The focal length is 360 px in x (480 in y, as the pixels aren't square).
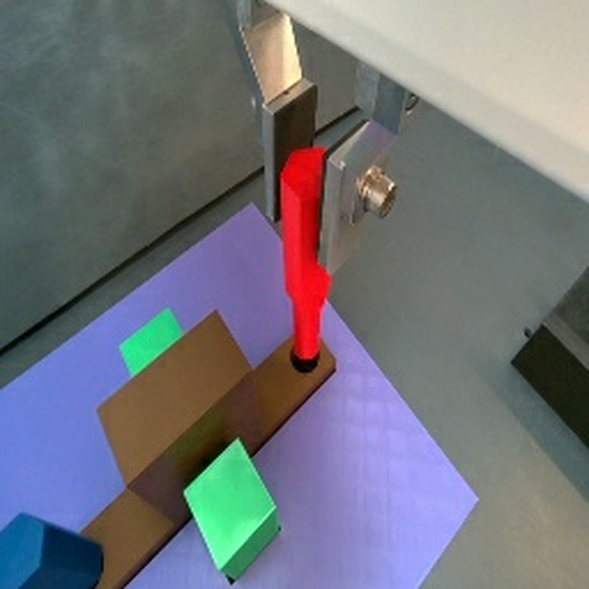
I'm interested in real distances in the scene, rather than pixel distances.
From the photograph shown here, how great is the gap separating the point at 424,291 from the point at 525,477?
136 millimetres

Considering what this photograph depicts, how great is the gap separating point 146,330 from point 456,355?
0.25 m

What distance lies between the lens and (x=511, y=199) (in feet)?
1.26

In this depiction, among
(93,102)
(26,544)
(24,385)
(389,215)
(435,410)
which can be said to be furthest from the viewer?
(389,215)

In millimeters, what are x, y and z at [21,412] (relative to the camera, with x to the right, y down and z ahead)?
(-173, 57, 232)

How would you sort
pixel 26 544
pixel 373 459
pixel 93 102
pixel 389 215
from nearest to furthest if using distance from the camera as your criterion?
pixel 26 544 → pixel 373 459 → pixel 93 102 → pixel 389 215

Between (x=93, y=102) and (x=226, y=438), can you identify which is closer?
(x=226, y=438)

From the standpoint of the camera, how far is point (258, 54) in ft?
0.41

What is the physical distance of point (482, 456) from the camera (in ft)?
0.89

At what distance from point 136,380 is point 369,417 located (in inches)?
5.60

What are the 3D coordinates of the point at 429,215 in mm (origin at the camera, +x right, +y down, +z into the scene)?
(148, -64, 376)

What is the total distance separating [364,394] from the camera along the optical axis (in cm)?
23.6

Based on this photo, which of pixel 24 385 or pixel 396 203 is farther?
pixel 396 203

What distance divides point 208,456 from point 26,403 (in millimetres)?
146

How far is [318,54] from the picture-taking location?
16.24 inches

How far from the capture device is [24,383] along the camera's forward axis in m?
0.24

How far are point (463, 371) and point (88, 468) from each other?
283 mm

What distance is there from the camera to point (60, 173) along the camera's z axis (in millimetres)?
314

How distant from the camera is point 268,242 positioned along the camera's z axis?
290 mm

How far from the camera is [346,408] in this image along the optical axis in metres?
0.23

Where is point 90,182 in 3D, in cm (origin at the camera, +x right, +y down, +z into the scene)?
(-17.9, -7.8, 32.5)

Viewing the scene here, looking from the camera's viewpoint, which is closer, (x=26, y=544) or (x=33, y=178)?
(x=26, y=544)

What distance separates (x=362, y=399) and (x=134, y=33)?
1.029 ft
